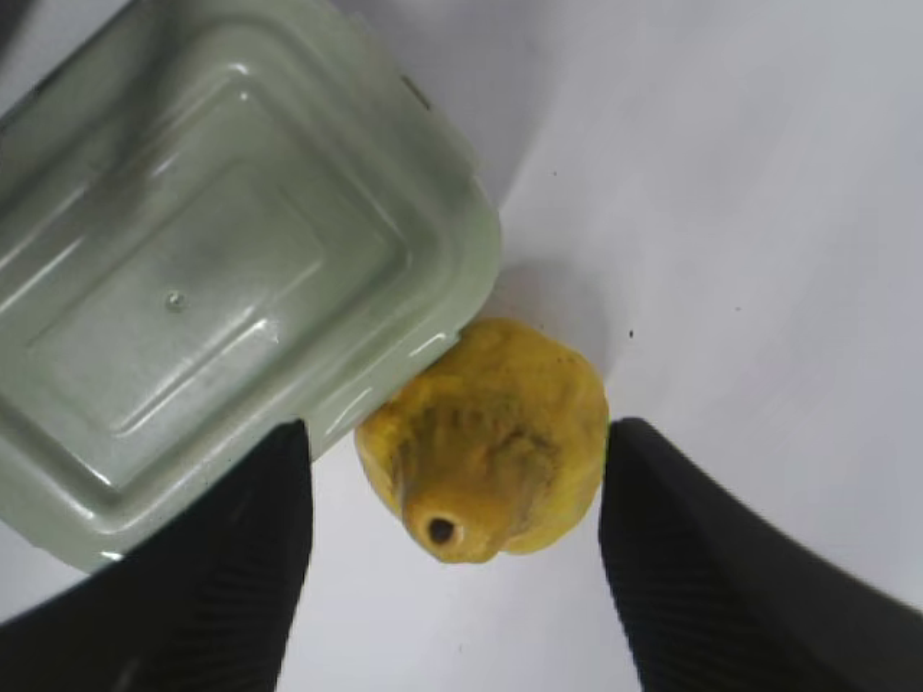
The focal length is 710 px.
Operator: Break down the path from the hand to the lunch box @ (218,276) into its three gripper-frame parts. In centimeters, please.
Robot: Go 6 centimetres left, 1 centimetre up and 7 centimetres forward.
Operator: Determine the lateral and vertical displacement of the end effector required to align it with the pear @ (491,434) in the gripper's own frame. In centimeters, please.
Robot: To center the pear @ (491,434) on the tool axis, the gripper moves 1 centimetre right and 3 centimetres down.
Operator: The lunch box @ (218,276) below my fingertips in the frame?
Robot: No.
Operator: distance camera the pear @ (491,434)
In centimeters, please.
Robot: It's 19 centimetres away.
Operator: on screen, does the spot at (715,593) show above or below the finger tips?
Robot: In the image, the spot at (715,593) is below the finger tips.
